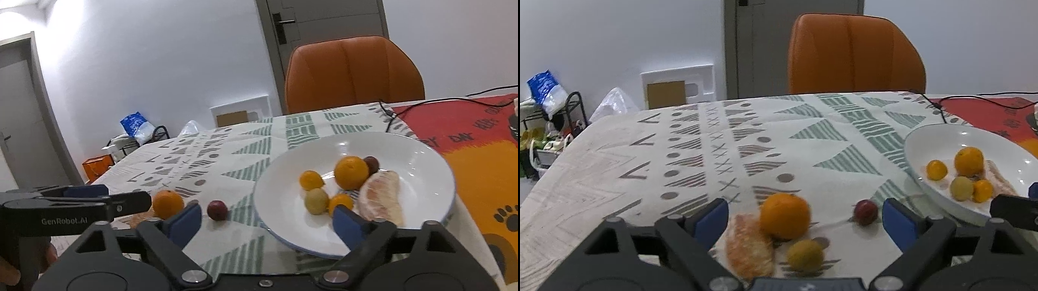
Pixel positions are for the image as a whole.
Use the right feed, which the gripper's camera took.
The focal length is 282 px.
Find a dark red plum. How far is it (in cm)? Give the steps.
Location: (865, 212)
Edges: (865, 199), (865, 227)
Apparent size = 227 - 199 = 28 px
True size ≈ 2.5 cm
Distance from the camera = focal length * true size / apparent size = 282 * 2.5 / 28 = 25.2 cm
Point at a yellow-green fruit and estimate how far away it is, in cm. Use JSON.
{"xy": [805, 255], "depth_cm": 19.2}
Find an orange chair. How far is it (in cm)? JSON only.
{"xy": [855, 57], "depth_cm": 83.6}
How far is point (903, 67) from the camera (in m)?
0.843
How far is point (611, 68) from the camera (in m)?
1.360
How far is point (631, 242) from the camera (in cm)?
7.2
